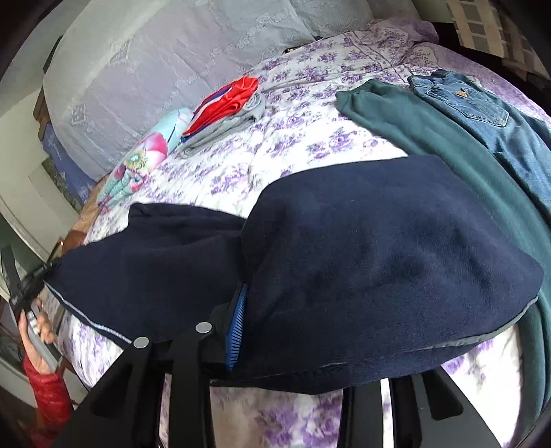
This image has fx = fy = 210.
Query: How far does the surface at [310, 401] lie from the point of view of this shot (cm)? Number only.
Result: 9.0
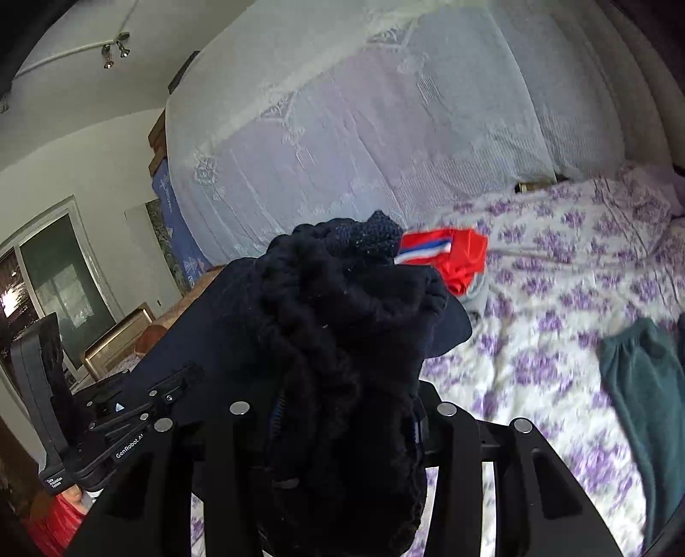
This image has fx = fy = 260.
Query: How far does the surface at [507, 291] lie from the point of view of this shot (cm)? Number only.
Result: 40.8
